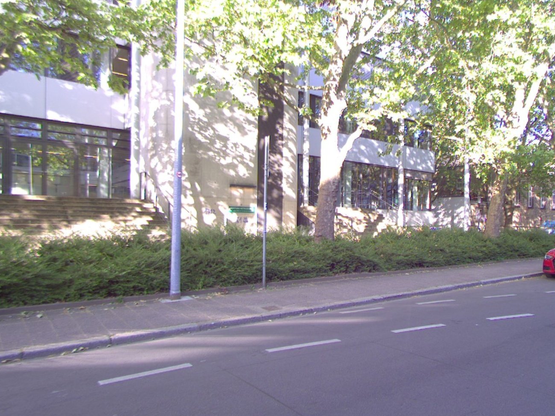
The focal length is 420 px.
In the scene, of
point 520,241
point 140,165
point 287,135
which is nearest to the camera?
point 520,241

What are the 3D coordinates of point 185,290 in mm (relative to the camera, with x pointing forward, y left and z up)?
(8495, 1769, -1550)

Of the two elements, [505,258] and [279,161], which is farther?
[279,161]

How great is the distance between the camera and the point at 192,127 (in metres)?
17.3

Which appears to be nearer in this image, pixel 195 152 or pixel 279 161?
pixel 195 152

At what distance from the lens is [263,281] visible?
9.45 m

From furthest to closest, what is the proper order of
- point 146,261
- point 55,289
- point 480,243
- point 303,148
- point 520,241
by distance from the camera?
point 303,148 > point 520,241 > point 480,243 > point 146,261 > point 55,289

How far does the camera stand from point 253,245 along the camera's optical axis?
10.7 m

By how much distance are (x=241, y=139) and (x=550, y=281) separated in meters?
12.6

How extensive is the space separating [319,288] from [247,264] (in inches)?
65.9

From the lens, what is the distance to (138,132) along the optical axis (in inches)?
672

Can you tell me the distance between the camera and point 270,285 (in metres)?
9.50

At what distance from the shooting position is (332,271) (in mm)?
10726

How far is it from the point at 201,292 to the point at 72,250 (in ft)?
8.10

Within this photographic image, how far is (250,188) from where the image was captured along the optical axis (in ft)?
61.1

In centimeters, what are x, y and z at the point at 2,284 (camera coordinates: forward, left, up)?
(697, 418, -114)

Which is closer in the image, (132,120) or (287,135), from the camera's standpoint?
(132,120)

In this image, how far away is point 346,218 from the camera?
68.7 ft

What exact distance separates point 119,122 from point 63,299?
14396 millimetres

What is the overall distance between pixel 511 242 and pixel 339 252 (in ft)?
29.1

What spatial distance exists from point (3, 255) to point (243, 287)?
166 inches

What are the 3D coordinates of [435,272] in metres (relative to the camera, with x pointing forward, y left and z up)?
(12.18, -4.71, -1.83)

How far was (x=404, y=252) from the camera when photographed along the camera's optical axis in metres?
12.5
